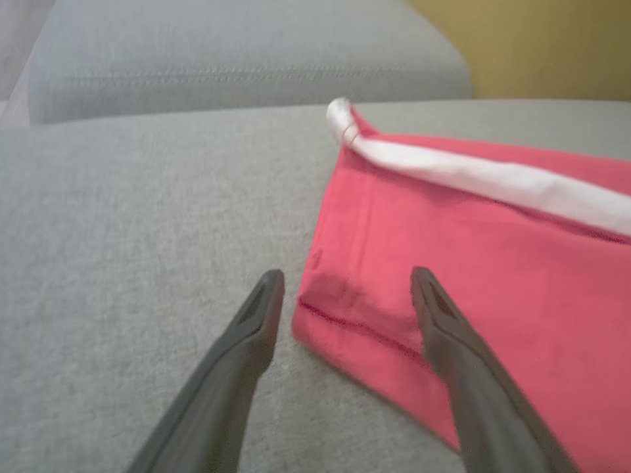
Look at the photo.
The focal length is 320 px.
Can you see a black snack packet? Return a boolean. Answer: False
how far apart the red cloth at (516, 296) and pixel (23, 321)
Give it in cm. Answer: 17.6
